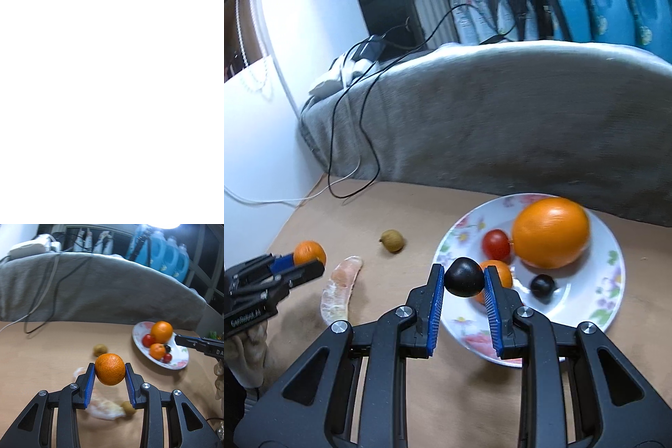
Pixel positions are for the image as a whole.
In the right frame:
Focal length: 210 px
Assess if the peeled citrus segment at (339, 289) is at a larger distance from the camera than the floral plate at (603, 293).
yes
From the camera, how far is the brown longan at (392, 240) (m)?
about 0.253 meters
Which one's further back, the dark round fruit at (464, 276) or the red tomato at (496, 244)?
the red tomato
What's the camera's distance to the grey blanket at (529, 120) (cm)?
about 18.1 centimeters
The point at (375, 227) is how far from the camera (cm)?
about 30.7 centimeters
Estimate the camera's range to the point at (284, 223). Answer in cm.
about 40.8 centimeters
